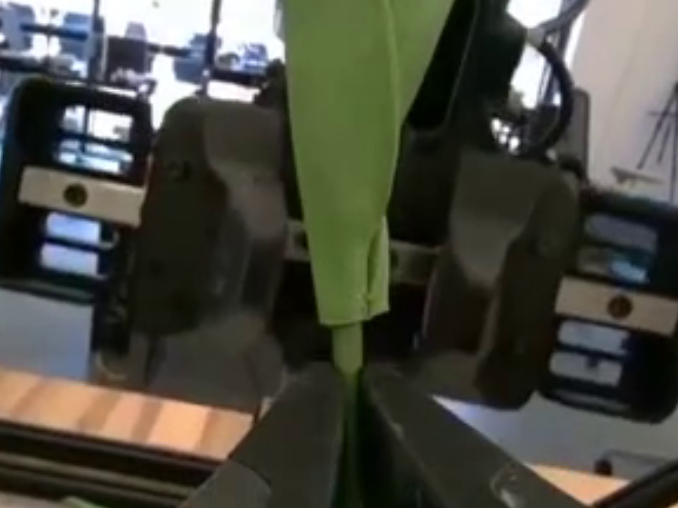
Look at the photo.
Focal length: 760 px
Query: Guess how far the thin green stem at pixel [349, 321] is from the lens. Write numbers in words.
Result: eleven centimetres
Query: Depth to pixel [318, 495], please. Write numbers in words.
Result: seven centimetres
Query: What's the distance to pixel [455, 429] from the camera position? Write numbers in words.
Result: eight centimetres
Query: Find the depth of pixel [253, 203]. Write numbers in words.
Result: seventeen centimetres
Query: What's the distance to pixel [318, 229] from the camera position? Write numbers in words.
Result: eleven centimetres
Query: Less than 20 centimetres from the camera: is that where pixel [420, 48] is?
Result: yes
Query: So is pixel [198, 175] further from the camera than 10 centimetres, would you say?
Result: yes
